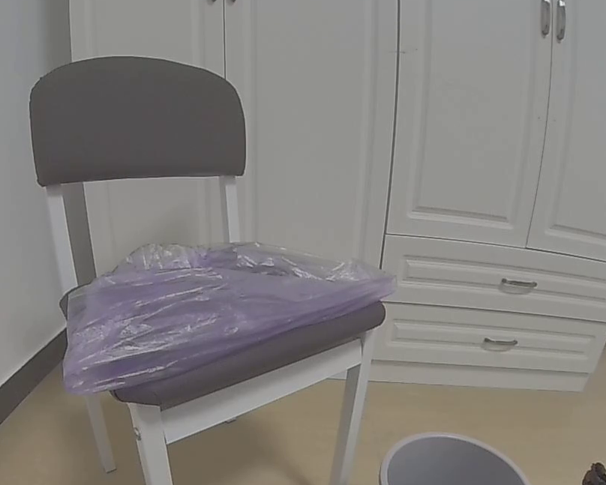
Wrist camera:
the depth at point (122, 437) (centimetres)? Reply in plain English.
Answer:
The distance from the camera to point (122, 437) is 78.2 centimetres.
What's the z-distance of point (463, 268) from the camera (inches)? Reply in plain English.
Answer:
From where the picture was taken, point (463, 268) is about 40.7 inches away.
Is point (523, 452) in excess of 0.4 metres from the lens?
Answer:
yes
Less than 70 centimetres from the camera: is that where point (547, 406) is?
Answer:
no
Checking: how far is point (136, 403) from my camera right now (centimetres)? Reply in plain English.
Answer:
Point (136, 403) is at a depth of 31.3 centimetres.
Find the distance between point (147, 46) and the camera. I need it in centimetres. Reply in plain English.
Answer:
The estimated depth of point (147, 46) from the camera is 90.2 centimetres.
